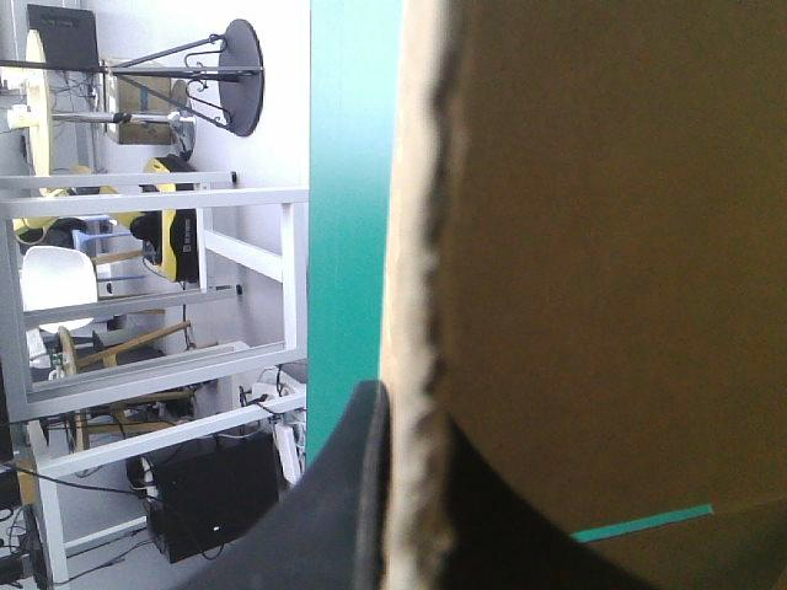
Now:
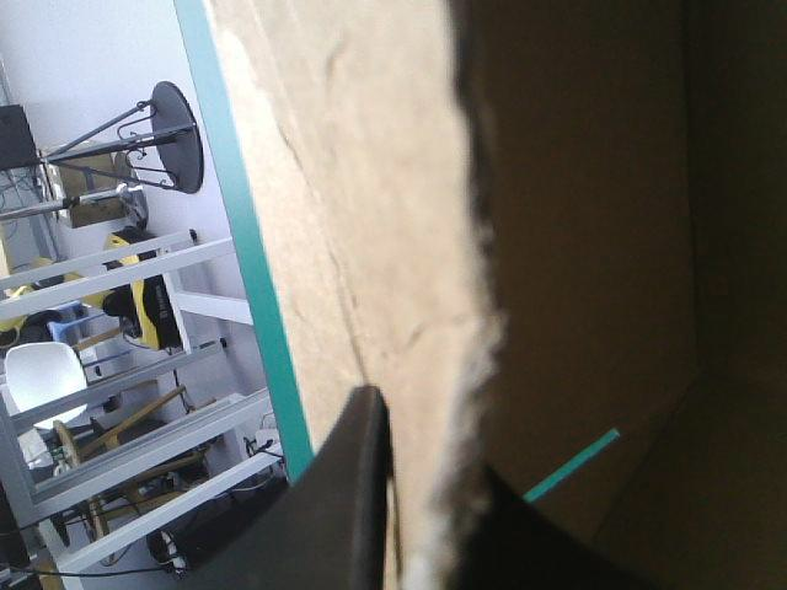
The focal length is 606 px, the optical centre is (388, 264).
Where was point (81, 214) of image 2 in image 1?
[129, 132]
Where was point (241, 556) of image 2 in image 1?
on the gripper
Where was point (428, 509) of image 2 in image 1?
on the gripper
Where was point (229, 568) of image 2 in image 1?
on the gripper
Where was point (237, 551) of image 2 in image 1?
on the gripper
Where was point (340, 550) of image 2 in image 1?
on the gripper
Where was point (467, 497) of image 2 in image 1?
on the gripper
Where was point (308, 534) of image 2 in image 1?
on the gripper
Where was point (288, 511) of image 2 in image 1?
on the gripper
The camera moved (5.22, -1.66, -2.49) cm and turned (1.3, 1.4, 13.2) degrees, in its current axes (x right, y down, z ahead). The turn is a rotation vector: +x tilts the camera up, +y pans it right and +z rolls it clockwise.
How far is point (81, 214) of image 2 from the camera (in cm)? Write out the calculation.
In image 1: (129, 132)
Lens distortion: small
Corrected for the turn = (129, 132) rotated by (-1.3, -1.4, -13.2) degrees = (90, 209)
Shift in x = 90 - 81 = 9 px, too small to triangulate
Depth by eye ≈ 302.8 cm
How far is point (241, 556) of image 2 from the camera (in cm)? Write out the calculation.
In image 1: it moves with the camera, so can't triangulate
Depth by eye ≈ 6.4 cm
